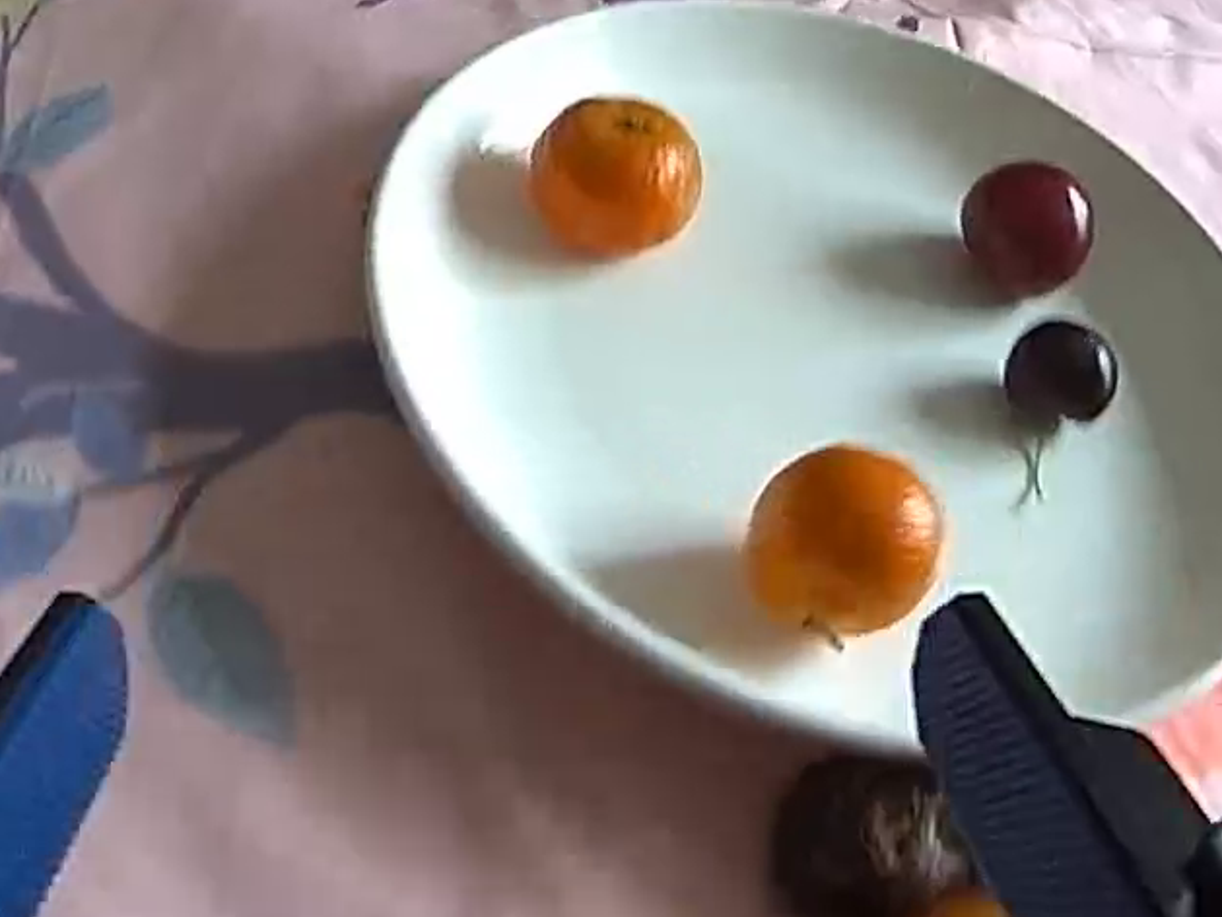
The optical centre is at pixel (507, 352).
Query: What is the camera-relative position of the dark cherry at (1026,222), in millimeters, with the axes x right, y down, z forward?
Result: 143, -17, 313
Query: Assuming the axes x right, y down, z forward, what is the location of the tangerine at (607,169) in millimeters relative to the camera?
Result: 23, -29, 303
